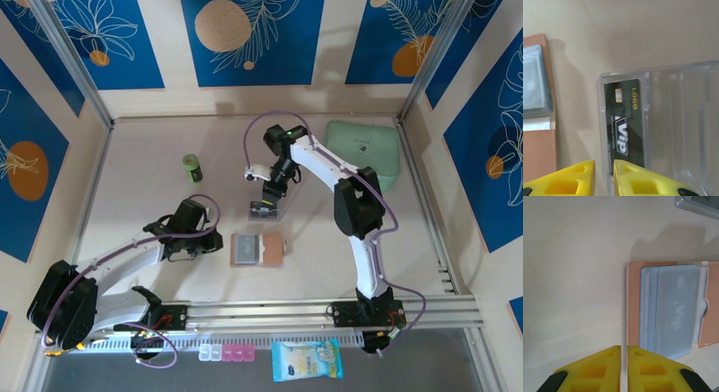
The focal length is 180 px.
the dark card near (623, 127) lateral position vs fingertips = Right 1.5 centimetres
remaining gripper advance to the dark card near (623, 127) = 5.0 centimetres
